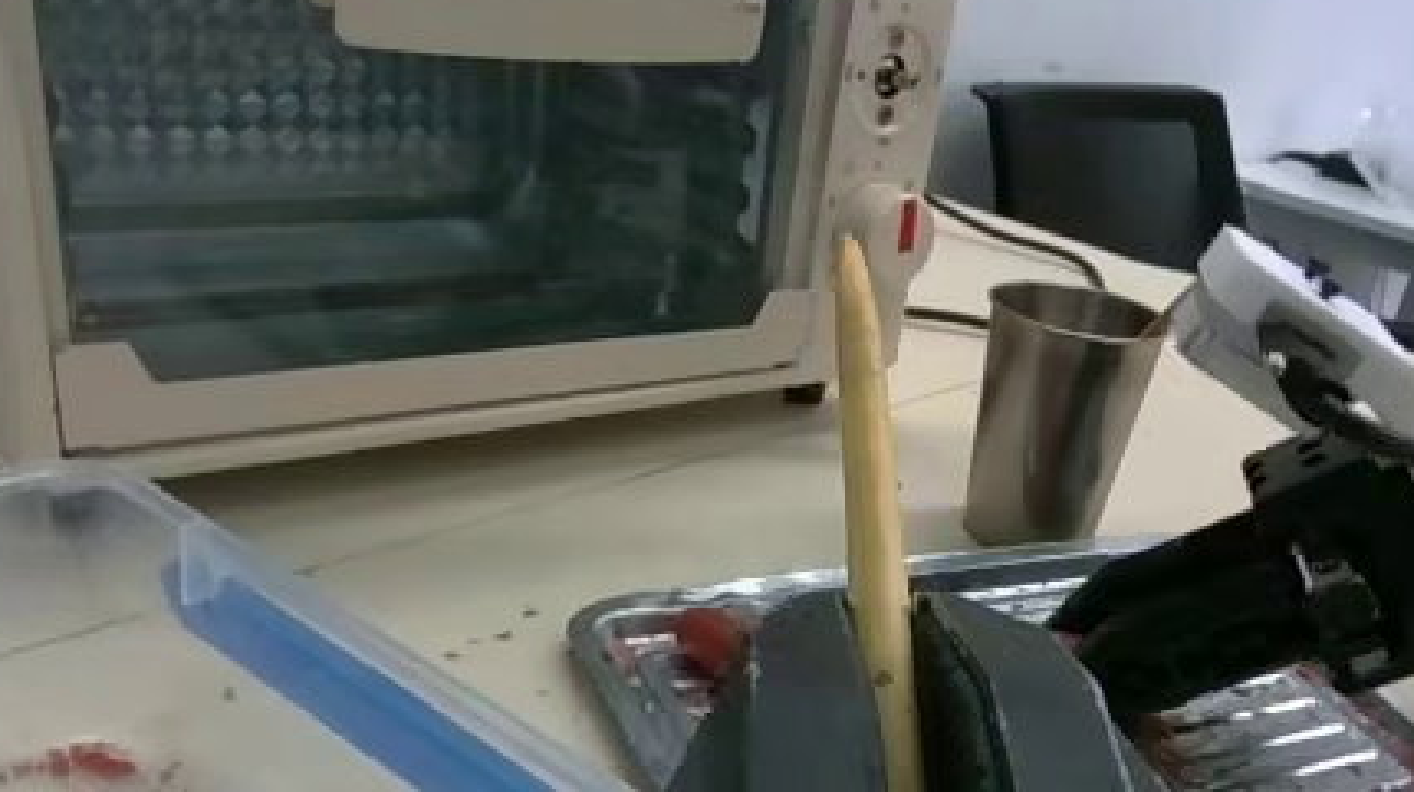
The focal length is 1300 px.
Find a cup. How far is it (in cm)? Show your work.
Pixel: (1073, 349)
Endpoints: (980, 408), (1134, 426)
Size in pixels = √((1134 - 980)² + (426 - 408)²) = 155 px
True size ≈ 5.4 cm
Depth = focal length × true size / size in pixels = 1300 × 5.4 / 155 = 45.3 cm
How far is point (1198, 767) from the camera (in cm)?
33.5
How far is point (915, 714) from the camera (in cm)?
8.6
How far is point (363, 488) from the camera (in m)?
0.427
